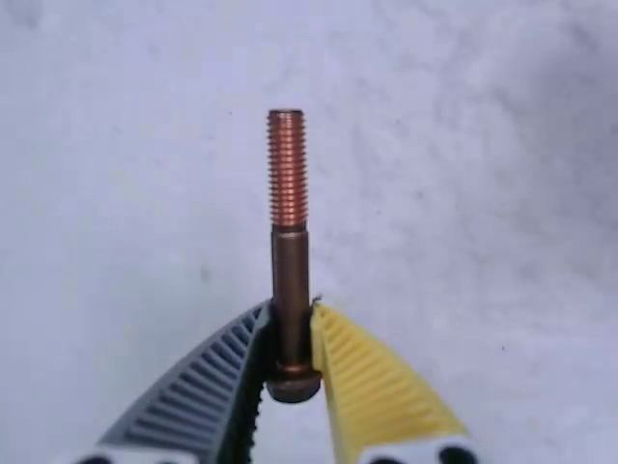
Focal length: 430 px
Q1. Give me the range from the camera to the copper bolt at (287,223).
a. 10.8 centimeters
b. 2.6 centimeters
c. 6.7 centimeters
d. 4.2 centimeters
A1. a

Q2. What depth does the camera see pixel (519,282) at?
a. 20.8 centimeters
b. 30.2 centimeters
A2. a

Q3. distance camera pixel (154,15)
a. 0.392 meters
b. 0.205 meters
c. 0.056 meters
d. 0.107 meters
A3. b

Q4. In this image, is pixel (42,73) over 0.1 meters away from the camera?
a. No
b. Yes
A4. b

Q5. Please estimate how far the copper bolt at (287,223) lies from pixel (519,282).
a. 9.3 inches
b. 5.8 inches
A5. b

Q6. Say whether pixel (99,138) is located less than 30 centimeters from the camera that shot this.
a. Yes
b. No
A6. a

